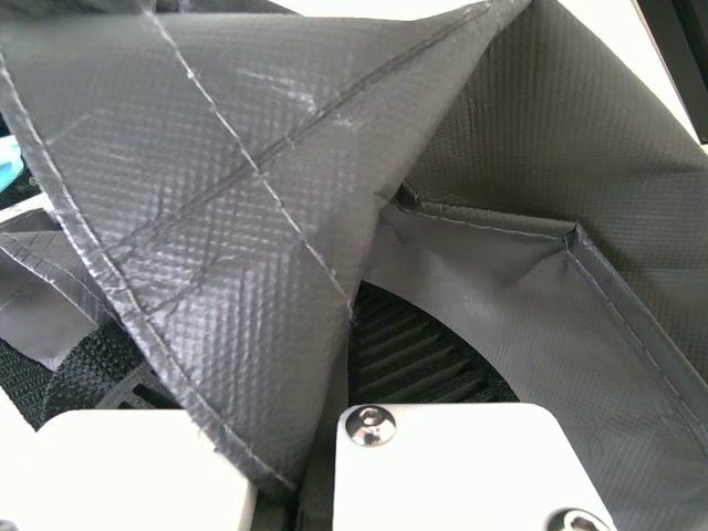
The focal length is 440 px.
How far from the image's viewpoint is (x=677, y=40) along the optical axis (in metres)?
0.282

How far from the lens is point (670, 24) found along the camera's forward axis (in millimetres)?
276
